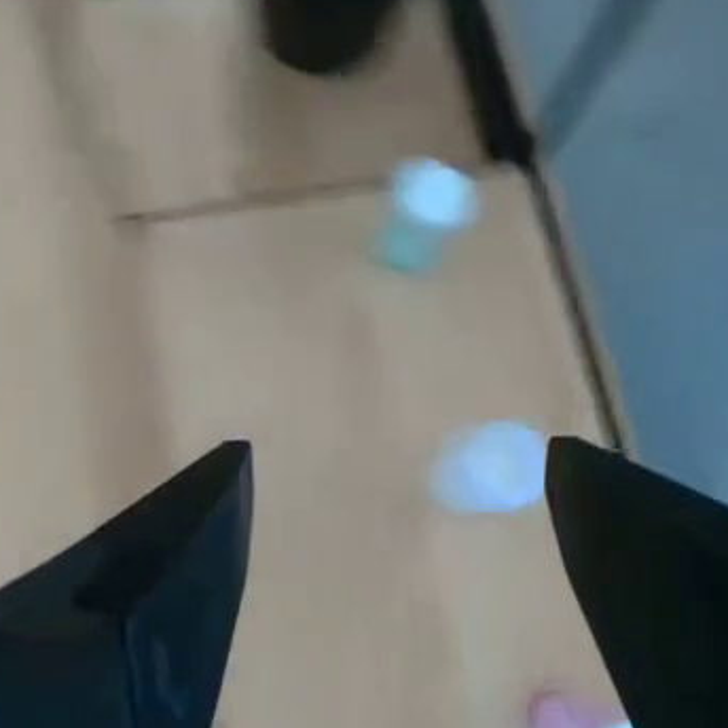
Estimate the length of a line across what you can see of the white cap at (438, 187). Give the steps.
True size ≈ 2.4 cm
Edge pixels: (421, 223), (449, 168)
Apparent size = √((449 − 421)² + (223 − 168)²) = 62 px
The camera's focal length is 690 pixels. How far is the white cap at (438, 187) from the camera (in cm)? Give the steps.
Distance from the camera = focal length × true size ÷ apparent size = 690 × 2.4 ÷ 62 = 26.7 cm
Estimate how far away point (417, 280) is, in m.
0.321
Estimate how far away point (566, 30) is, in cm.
137.7
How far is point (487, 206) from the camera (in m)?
0.333
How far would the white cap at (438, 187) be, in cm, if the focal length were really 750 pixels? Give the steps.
Distance from the camera = focal length × true size ÷ apparent size = 750 × 2.4 ÷ 62 = 29.0 cm
